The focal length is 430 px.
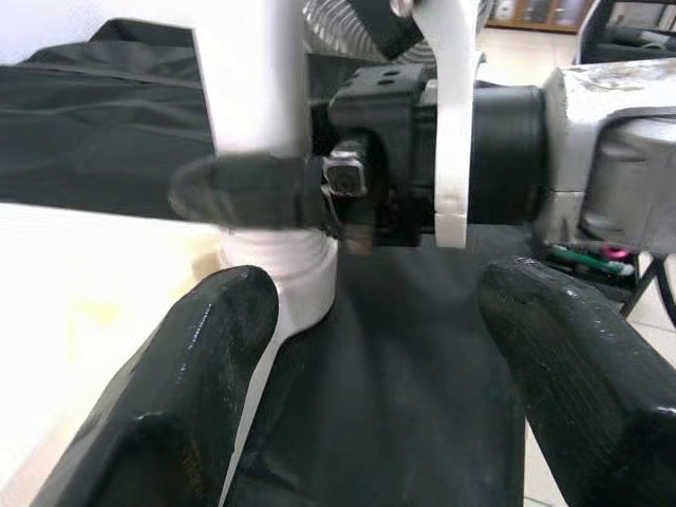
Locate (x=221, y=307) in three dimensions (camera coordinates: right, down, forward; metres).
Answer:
(-0.021, 0.010, 0.075)

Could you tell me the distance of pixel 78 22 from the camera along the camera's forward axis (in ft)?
1.997

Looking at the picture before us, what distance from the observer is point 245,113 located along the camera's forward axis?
0.160 meters

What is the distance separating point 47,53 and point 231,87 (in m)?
0.582

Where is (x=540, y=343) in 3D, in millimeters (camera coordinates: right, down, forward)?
(34, 16, 75)

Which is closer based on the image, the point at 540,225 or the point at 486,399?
the point at 540,225

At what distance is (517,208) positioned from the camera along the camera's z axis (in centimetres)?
14.4

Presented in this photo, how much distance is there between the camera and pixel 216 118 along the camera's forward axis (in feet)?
0.553

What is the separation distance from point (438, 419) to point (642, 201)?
13.1cm

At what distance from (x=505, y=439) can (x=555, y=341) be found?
0.151 metres

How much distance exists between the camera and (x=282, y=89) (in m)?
0.158

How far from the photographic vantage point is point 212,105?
16.7 cm

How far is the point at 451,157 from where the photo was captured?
0.131 meters

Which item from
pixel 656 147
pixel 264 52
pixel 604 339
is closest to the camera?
pixel 604 339

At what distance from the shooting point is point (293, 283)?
0.217m

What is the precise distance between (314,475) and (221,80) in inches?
6.44

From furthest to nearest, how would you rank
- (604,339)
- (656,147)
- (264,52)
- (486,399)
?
(486,399)
(264,52)
(656,147)
(604,339)

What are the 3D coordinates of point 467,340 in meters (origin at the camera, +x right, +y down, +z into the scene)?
(0.069, 0.049, 0.240)

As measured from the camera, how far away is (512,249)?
11.83 inches

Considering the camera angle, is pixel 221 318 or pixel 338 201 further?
pixel 338 201

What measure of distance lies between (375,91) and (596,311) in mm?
99

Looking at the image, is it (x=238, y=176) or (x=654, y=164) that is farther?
(x=238, y=176)
